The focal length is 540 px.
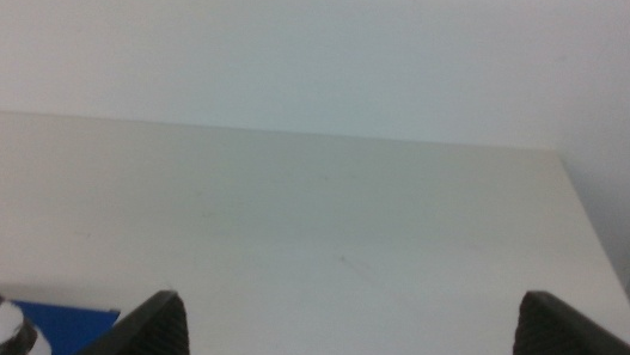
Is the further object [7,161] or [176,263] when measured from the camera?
[7,161]

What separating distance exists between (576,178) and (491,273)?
0.26 m

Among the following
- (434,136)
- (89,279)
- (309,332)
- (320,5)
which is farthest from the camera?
(434,136)

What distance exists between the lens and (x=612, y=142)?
61.8 cm

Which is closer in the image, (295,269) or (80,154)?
(295,269)

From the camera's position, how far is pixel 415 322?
0.41m

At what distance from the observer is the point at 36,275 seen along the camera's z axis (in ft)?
1.47

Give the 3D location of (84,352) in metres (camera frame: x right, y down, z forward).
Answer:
(-0.037, 0.028, 0.088)

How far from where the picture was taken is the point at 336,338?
1.286 ft

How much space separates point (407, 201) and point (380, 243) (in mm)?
75

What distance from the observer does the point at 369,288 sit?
17.19 inches

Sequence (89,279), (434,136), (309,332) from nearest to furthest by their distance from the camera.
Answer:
(309,332)
(89,279)
(434,136)

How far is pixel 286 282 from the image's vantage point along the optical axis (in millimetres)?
443

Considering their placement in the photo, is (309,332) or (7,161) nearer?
(309,332)

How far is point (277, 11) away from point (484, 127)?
0.27m

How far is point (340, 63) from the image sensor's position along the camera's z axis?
612 millimetres

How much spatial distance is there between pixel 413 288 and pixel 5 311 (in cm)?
29.0

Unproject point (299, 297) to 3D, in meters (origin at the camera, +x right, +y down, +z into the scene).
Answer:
(-0.012, 0.095, 0.428)

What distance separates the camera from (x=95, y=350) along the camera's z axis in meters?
0.09

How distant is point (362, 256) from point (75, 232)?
0.26 metres

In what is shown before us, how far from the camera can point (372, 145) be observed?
647 millimetres

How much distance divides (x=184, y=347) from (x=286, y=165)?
19.36 inches

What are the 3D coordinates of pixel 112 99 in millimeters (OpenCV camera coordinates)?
(-249, -96, 670)
